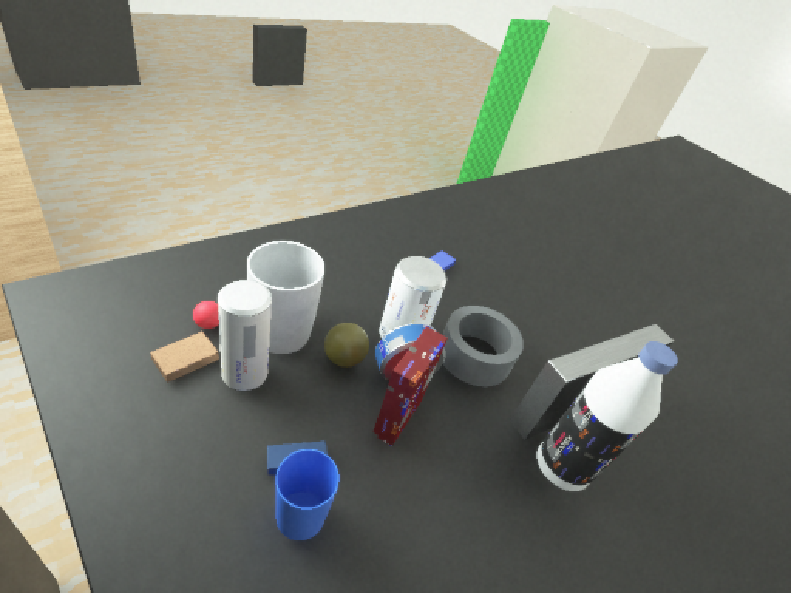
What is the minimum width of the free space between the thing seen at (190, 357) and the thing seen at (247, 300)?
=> approx. 0.013 m
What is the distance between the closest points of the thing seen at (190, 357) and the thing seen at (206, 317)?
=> approx. 0.007 m
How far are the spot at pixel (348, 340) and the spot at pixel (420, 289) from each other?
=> approx. 0.108 m
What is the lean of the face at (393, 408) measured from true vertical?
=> approx. 0 degrees
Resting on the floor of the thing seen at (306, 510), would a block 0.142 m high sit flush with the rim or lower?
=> no
